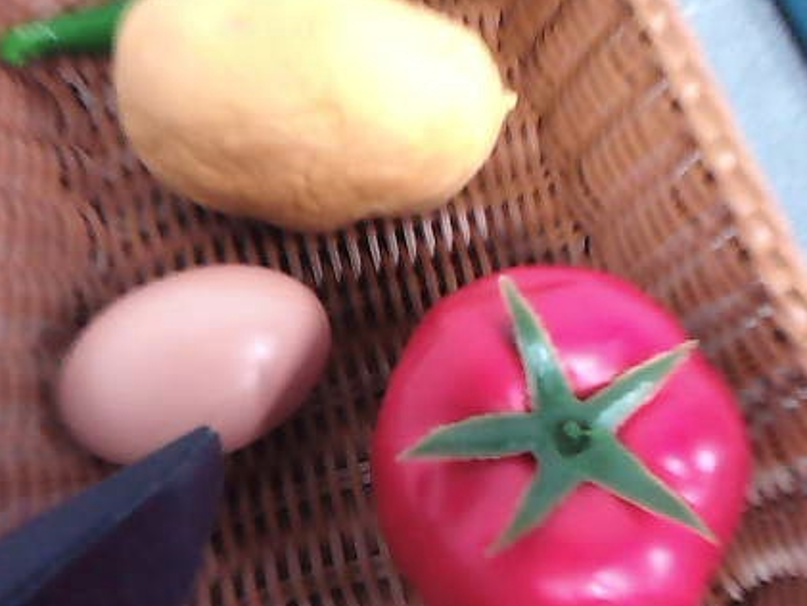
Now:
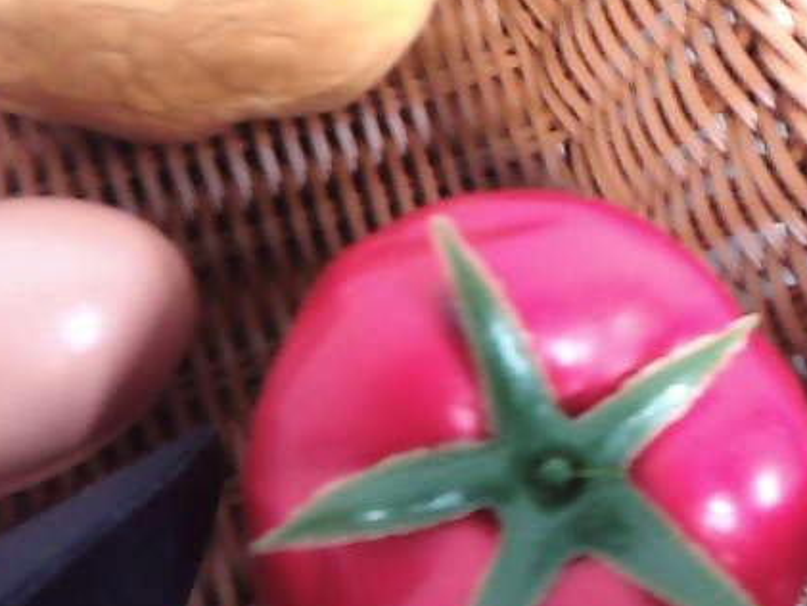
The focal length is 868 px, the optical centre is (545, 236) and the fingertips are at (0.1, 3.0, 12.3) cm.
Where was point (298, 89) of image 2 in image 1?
[406, 198]
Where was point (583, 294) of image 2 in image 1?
[591, 327]
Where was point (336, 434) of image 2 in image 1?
[438, 404]
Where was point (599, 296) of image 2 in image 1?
[600, 328]
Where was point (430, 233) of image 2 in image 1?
[497, 285]
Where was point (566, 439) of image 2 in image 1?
[578, 412]
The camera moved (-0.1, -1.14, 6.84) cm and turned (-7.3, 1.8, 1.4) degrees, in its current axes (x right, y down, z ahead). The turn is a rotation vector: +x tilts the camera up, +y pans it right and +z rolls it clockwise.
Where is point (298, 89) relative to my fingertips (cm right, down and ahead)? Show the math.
Same point in image 1: (406, 198)
Lens distortion: small
Without the rotation = (406, 198) rotated by (7.3, -1.8, -1.4) degrees = (373, 89)
Shift in x = 373 - 298 = 75 px
Pixels from centre = 373 - 545 = -172 px
Depth = (focal length · move right - pixels from centre · move ahead) / shift = (868 · (-0.1) - (-172) · 6.84) / 75 = (-86.8 - (-1176.48)) / 75 = 1089.68 / 75 = 14.5 cm
Right of the camera = (x - centre x) · depth / focal length = (298 - 545) · 14.5 / 868 = -4.1 cm
Down from the camera = (y - centre y) · depth / focal length = (89 - 236) · 14.5 / 868 = -2.5 cm
From the fingertips = (right, down, depth) - fingertips = (-4.1, -2.5, 14.5) - (0.1, 3.0, 12.3) = (-4.2, -5.5, 2.2) cm
Would the fingertips close on that exact spot? no
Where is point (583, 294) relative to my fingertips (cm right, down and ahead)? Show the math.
Same point in image 1: (591, 327)
Lens distortion: small
Without the rotation = (591, 327) rotated by (7.3, -1.8, -1.4) degrees = (564, 215)
Shift in y = 215 - 294 = -79 px
Pixels from centre = 215 - 236 = -21 px
Depth = (focal length · move down - pixels from centre · move ahead) / shift = (868 · (-1.14) - (-21) · 6.84) / (-79) = (-989.52 - (-143.64)) / (-79) = -845.88 / (-79) = 10.7 cm
Right of the camera = (x - centre x) · depth / focal length = (583 - 545) · 10.7 / 868 = 0.5 cm
Down from the camera = (y - centre y) · depth / focal length = (294 - 236) · 10.7 / 868 = 0.7 cm
From the fingertips = (right, down, depth) - fingertips = (0.5, 0.7, 10.7) - (0.1, 3.0, 12.3) = (0.4, -2.3, -1.6) cm
Would the fingertips close on that exact spot? no
